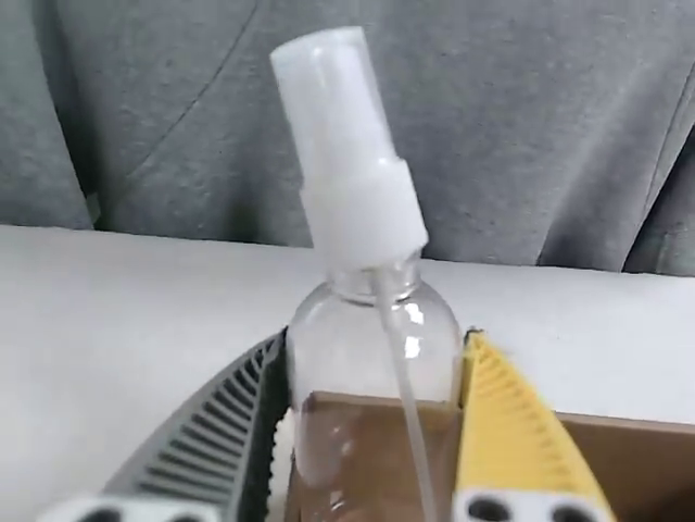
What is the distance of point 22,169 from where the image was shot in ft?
1.03

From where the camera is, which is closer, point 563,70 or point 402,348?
point 402,348

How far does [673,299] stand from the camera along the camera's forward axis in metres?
0.34

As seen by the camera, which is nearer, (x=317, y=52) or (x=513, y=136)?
(x=317, y=52)

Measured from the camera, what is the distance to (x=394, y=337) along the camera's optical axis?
0.10 metres

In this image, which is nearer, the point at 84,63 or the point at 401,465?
the point at 401,465

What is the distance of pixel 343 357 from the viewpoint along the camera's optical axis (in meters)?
0.10

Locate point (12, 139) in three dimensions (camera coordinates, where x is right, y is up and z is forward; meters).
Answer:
(-0.208, 0.077, 0.303)

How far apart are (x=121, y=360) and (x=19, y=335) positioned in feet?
0.19

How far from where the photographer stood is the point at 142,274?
1.011 ft

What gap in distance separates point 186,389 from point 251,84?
172 mm

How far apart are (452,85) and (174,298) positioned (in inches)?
8.06

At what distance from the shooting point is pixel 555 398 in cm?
25.4

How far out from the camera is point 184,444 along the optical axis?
0.09 m

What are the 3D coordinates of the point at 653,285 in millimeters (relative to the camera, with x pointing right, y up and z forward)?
(217, -15, 351)

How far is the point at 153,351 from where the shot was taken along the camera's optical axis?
10.07 inches

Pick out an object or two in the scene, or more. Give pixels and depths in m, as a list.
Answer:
- bottle (358, 327): 0.104 m

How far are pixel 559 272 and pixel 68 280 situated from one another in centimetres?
32.5
